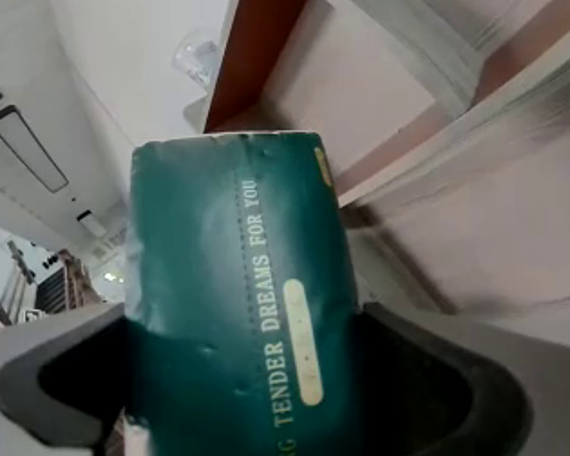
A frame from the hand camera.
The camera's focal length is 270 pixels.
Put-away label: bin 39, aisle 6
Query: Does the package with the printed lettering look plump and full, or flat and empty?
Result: It looks plump and full.
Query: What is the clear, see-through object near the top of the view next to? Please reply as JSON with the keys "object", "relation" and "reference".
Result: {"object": "clear see-through object", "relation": "next to", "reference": "reddish-brown panel"}
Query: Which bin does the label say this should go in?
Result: Bin 39
Query: I need to know if the glossy green tissue pack @ (237, 259) is closer than 2 in to the camera.
Result: no
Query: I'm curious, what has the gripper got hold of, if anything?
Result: A green pack with pale lettering
Query: In this photo, does the spot at (245, 333) lie less than 1 in from the point the shot was taken from?
Result: no
Query: Determine whether the spot at (370, 8) is positioned at a distance of less than 3 in from the camera.
Result: no
